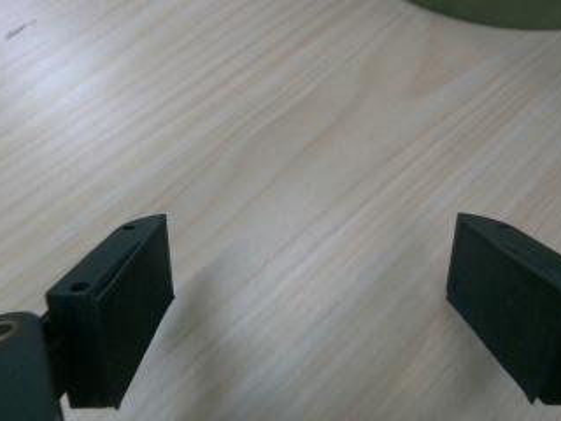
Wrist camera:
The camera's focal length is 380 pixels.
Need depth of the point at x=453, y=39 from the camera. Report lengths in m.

Looks like 0.16 metres.

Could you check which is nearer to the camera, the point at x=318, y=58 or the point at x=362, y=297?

Going with the point at x=362, y=297.

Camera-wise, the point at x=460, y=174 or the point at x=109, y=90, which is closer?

Going with the point at x=460, y=174.

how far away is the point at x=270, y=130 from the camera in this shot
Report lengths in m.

0.14 metres or so.

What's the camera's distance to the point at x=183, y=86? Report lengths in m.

I'd estimate 0.15 metres.

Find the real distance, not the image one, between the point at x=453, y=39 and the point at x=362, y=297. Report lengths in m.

About 0.12 metres, straight-line.

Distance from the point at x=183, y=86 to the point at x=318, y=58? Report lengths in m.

I'd say 0.06 metres.

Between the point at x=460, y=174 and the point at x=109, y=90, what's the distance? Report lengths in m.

I'd say 0.14 metres.

